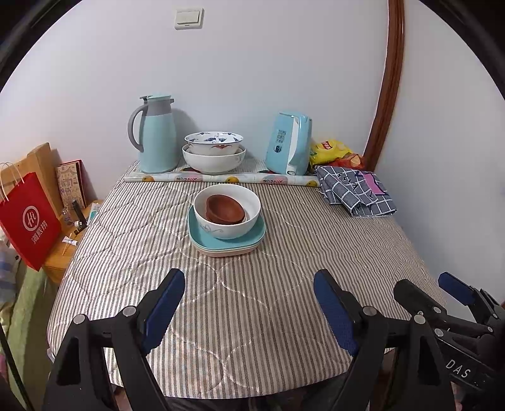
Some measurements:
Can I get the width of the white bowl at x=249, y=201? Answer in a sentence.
Side to side, the width of the white bowl at x=249, y=201 is about 11.6 cm.

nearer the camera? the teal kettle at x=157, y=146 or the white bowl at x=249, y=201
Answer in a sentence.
Weighing the teal kettle at x=157, y=146 against the white bowl at x=249, y=201 for camera distance, the nearer is the white bowl.

